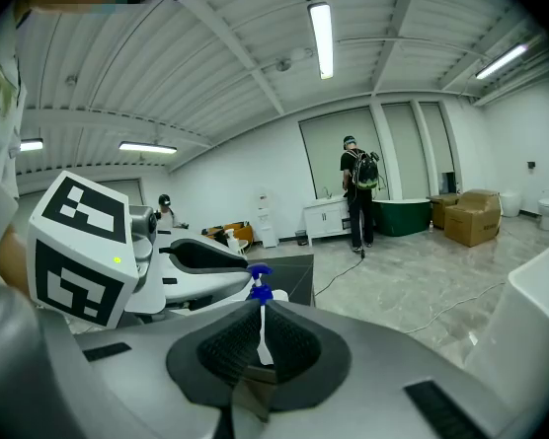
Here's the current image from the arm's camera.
If I'm looking through this camera, how far away is the surface at (208, 254) in m? Roughly 0.17 m from the viewpoint.
If I'm looking through this camera, how far away is the surface at (265, 190) in m? Roughly 3.52 m from the viewpoint.
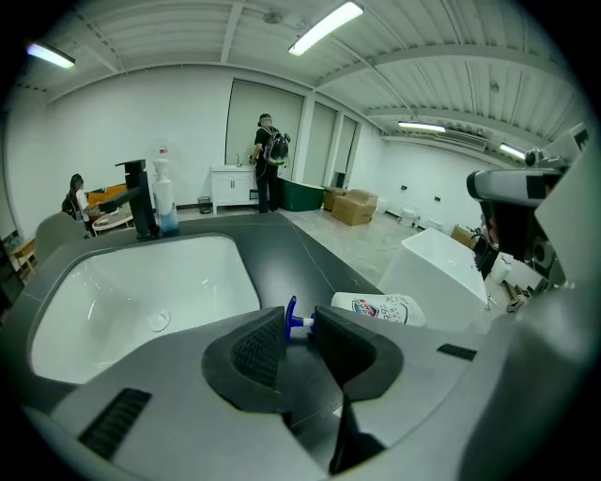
If I'm looking through this camera, how far away is the surface at (268, 180) in m? Roughly 2.42 m from the viewpoint.
If I'm looking through this camera, how far away is the surface at (309, 153) in m? Roughly 3.36 m from the viewpoint.
